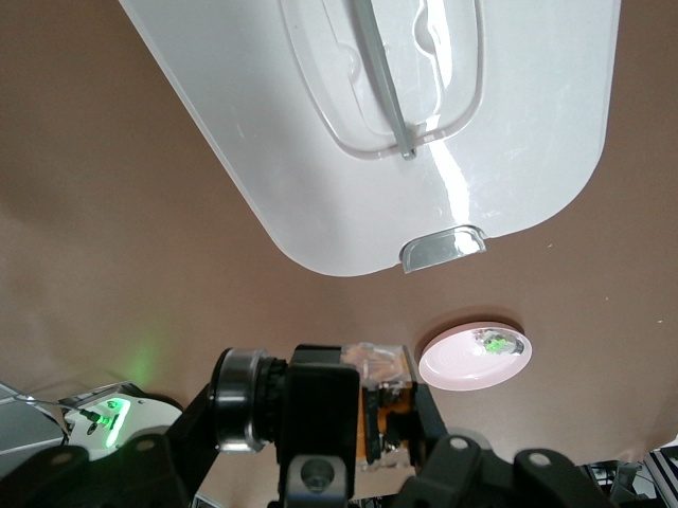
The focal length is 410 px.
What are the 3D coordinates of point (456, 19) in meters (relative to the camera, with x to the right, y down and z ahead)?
(0.059, -0.124, 0.211)

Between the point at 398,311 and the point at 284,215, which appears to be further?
the point at 398,311

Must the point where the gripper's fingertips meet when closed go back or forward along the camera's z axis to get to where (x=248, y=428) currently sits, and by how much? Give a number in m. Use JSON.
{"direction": "back", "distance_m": 0.037}

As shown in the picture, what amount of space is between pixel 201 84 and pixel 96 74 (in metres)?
0.208

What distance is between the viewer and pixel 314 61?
0.734 feet

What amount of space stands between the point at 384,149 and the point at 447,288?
357 millimetres

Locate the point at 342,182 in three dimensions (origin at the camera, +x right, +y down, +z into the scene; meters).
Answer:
(0.000, -0.050, 0.272)

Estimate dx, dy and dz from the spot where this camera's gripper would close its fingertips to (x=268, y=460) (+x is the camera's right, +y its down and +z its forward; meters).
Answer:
(-0.168, 0.427, 0.821)

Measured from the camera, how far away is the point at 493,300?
0.601 meters

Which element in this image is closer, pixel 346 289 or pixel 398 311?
pixel 346 289

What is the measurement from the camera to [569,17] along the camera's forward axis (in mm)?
209

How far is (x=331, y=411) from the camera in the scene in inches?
4.85

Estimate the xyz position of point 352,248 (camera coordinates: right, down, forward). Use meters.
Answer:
(0.007, -0.008, 0.311)

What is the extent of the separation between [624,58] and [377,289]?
36.8 cm

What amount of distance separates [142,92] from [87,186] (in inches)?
5.34

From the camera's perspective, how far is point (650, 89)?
395 mm

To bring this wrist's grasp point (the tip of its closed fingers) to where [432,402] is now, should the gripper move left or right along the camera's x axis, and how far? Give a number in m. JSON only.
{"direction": "right", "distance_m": 0.041}

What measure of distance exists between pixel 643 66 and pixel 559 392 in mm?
638

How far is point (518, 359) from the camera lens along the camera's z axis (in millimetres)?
689

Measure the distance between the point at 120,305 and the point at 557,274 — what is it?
0.616m

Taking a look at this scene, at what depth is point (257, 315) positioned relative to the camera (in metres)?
0.603

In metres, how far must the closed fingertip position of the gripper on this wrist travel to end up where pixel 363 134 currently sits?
0.168

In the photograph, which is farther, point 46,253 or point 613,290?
point 613,290

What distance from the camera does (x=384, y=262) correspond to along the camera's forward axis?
1.057ft

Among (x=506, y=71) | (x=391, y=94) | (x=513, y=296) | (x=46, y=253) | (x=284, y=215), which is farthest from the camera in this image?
(x=513, y=296)

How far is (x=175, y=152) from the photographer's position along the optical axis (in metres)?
0.417

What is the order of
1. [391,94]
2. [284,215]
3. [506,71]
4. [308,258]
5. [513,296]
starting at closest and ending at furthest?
1. [391,94]
2. [506,71]
3. [284,215]
4. [308,258]
5. [513,296]
